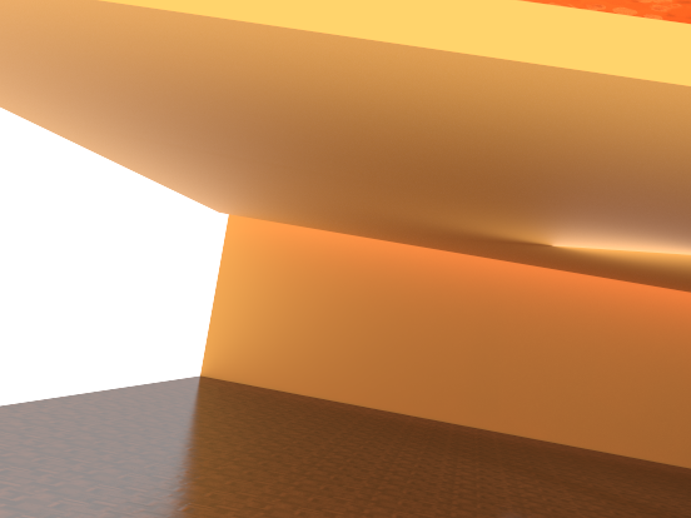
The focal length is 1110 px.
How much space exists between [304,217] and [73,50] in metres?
5.89

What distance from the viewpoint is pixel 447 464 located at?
7.81m

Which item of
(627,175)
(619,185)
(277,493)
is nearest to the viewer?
(627,175)

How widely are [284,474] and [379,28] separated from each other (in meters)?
3.40

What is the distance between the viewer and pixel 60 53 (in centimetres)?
423

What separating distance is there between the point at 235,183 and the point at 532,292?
4.41 m

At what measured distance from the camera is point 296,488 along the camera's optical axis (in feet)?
18.5

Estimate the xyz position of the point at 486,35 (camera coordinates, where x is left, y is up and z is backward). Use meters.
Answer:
(-0.39, 0.62, -3.16)

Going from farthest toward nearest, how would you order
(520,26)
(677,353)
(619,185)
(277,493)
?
(677,353), (277,493), (619,185), (520,26)

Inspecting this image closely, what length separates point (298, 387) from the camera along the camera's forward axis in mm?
11606

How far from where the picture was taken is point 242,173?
7.29 m

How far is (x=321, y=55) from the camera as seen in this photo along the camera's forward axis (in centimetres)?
351

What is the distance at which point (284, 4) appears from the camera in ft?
10.6

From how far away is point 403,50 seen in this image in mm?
3259

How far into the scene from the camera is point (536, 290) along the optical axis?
1139 cm

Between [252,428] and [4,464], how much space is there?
313 centimetres

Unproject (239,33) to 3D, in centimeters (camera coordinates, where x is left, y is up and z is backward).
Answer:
(32, 68, -340)

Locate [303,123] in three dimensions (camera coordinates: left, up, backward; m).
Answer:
(0.18, 0.59, -4.86)

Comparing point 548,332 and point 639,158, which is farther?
point 548,332

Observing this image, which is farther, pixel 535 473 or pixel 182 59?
pixel 535 473

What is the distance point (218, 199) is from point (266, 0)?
6.56 m

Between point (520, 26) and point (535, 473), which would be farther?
point (535, 473)

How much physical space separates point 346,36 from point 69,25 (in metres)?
1.06
